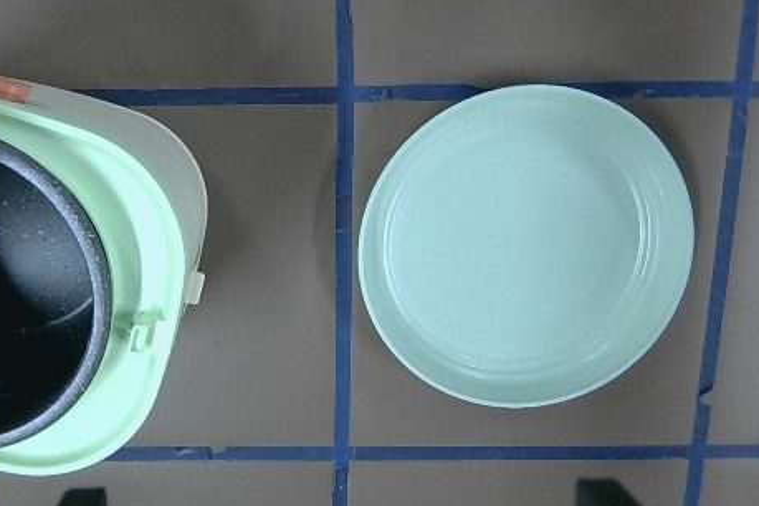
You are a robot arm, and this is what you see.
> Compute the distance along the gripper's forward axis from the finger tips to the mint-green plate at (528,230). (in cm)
32 cm forward.
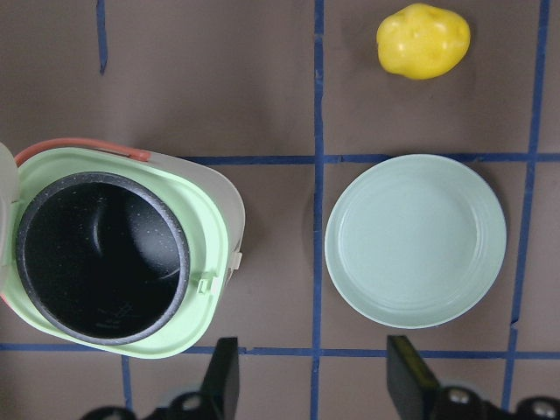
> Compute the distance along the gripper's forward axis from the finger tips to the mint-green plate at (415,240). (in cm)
31 cm forward.
